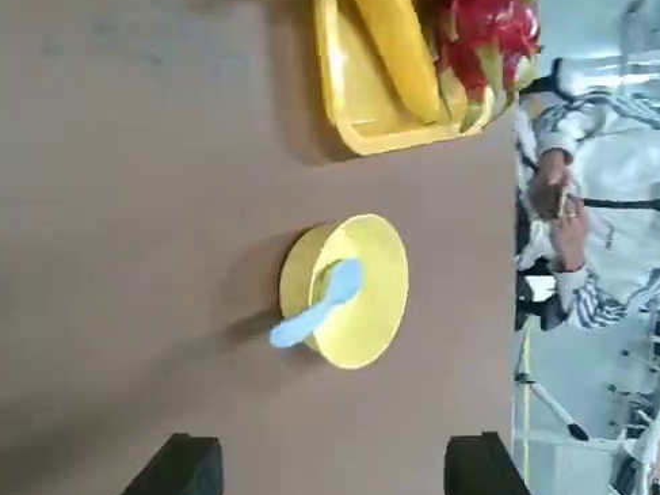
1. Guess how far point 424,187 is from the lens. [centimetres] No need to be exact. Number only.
54
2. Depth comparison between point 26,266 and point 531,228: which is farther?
point 531,228
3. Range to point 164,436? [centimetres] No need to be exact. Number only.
34
